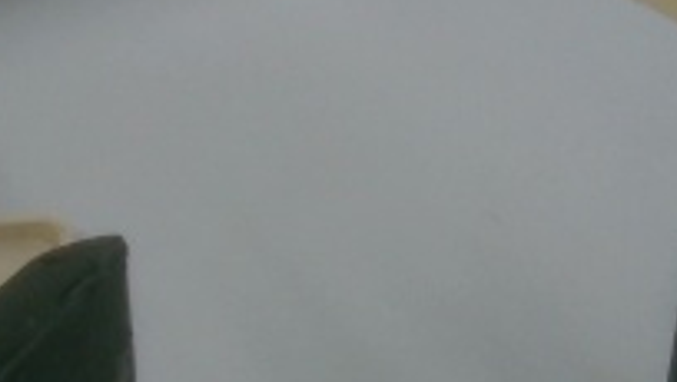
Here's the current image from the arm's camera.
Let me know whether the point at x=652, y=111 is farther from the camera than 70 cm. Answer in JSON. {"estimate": false}
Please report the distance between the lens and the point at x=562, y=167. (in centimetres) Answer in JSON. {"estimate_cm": 29.0}
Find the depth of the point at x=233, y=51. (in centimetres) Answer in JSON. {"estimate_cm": 32.5}
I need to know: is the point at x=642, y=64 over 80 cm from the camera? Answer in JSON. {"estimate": false}
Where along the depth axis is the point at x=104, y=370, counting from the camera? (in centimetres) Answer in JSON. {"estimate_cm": 8.5}
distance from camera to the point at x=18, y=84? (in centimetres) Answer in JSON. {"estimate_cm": 29.6}
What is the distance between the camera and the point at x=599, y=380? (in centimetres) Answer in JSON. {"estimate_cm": 22.2}
